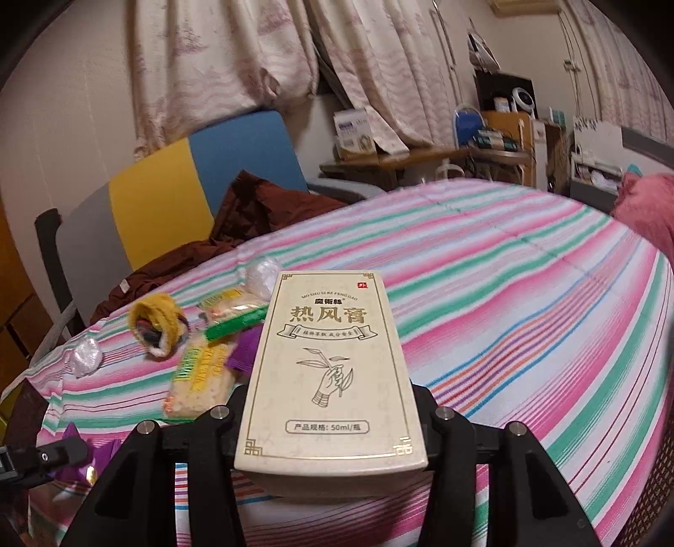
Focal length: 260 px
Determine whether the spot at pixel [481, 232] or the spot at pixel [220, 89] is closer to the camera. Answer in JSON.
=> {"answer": "spot at pixel [481, 232]"}
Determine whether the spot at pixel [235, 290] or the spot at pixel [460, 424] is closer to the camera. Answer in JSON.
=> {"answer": "spot at pixel [460, 424]"}
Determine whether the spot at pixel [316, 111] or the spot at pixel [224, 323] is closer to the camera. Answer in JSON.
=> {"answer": "spot at pixel [224, 323]"}
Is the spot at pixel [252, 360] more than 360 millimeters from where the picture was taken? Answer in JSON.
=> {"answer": false}
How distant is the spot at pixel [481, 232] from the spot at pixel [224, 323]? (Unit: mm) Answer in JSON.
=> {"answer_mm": 301}
